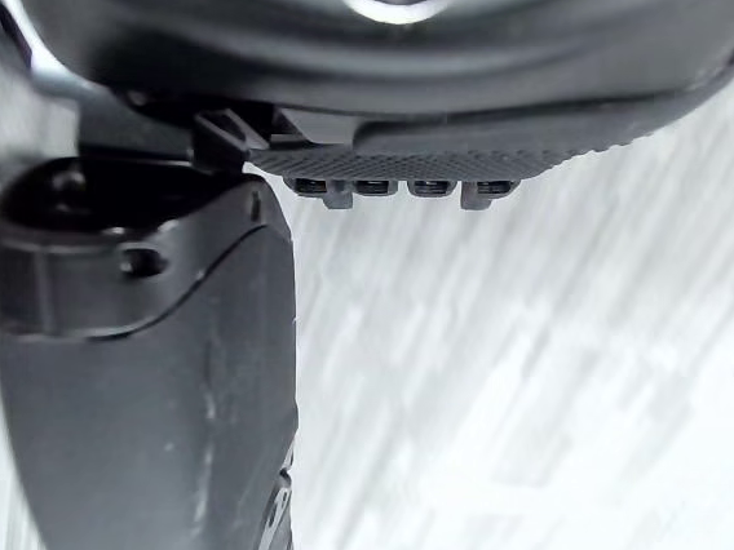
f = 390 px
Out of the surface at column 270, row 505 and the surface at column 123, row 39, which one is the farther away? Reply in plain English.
Between the surface at column 270, row 505 and the surface at column 123, row 39, the object deeper in the scene is the surface at column 270, row 505.

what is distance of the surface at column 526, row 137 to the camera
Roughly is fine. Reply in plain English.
The camera sees the surface at column 526, row 137 at a depth of 6 centimetres.

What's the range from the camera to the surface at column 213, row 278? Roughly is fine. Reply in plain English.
Relative to the camera, the surface at column 213, row 278 sits at a depth of 5 centimetres.

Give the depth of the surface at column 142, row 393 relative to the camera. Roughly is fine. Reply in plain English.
The estimated depth of the surface at column 142, row 393 from the camera is 5 centimetres.

